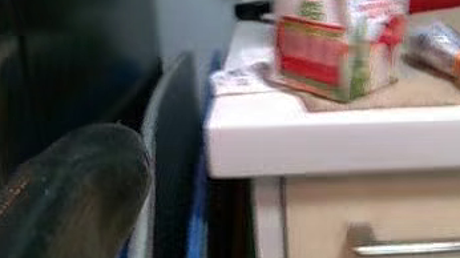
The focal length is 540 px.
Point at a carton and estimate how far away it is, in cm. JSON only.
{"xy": [338, 23], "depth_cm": 33.2}
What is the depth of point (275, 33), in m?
0.37
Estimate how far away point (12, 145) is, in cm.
34.1
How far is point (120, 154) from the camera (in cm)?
8.7
